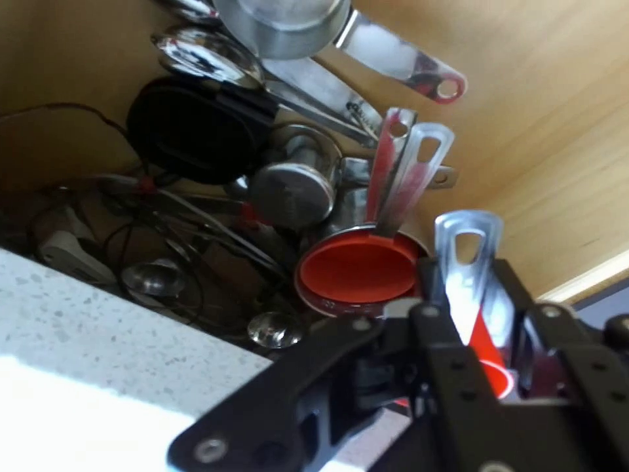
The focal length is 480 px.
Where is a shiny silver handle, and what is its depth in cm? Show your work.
Pixel: (367, 41)
Opposite edges: (345, 27), (459, 97)
Span in pixels = √((459 − 345)² + (97 − 27)²) = 134 px
True span ≈ 6.0 cm
Distance = focal length × true span / span in pixels = 480 × 6.0 / 134 = 21.5 cm
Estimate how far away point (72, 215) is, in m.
0.30
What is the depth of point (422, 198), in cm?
30.3
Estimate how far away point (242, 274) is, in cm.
34.8
